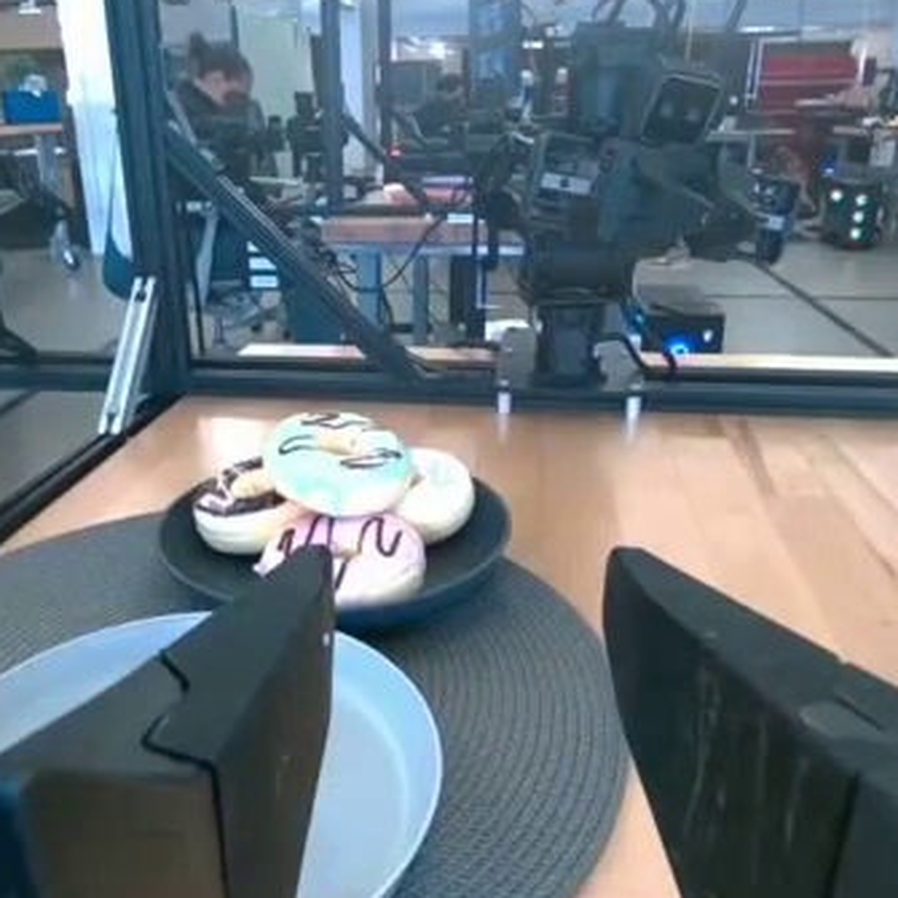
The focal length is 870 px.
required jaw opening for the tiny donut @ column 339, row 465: 80 mm
